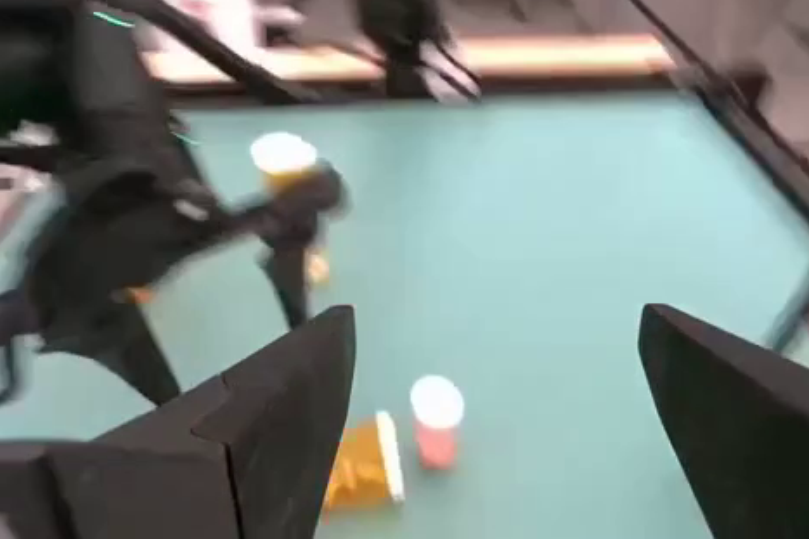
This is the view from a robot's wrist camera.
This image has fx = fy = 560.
| EE-frame delta to the white cap located at [433, 394] | left 0.02 m, down 0.14 m, forward 0.16 m |
